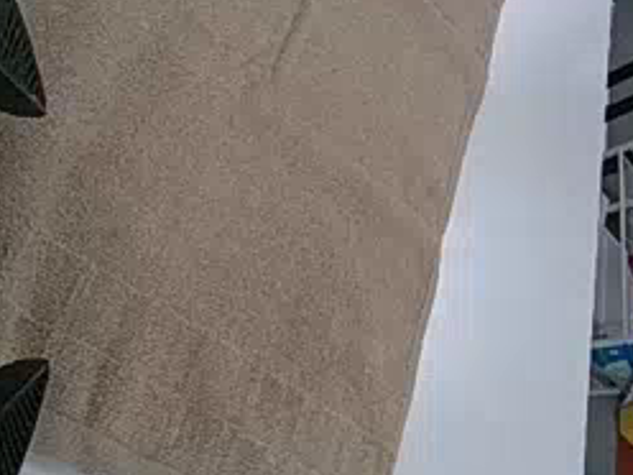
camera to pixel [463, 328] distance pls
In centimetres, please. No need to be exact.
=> 36 centimetres
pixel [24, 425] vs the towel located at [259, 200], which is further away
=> the towel located at [259, 200]
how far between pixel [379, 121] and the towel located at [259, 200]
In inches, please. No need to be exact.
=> 5 inches
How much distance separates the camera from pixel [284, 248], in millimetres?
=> 289 millimetres
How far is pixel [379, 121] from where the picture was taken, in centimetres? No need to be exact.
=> 37 centimetres
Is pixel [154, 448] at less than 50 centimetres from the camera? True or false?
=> true
